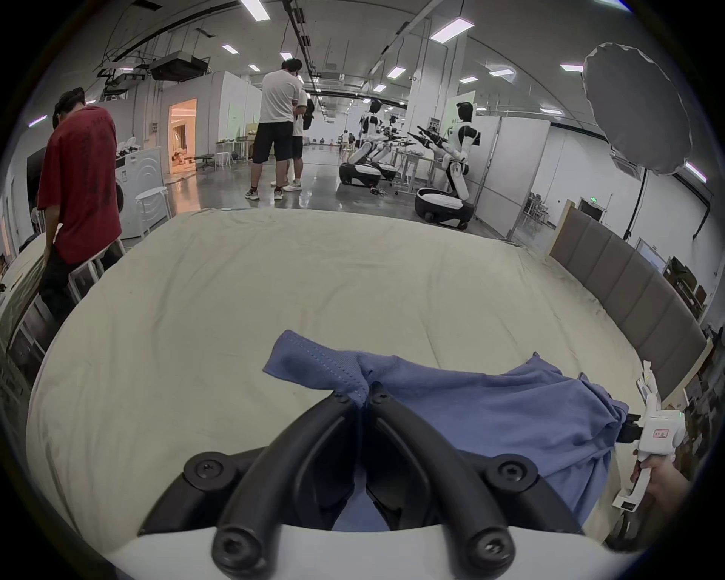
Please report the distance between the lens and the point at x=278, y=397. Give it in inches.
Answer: approx. 9.1 inches
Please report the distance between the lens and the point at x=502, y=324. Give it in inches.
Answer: approx. 16.0 inches
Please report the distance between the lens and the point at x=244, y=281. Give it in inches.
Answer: approx. 15.4 inches
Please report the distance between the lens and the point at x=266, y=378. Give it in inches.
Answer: approx. 9.7 inches
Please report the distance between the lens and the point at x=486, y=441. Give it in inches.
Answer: approx. 7.1 inches
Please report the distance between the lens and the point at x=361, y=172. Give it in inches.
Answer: approx. 126.3 inches
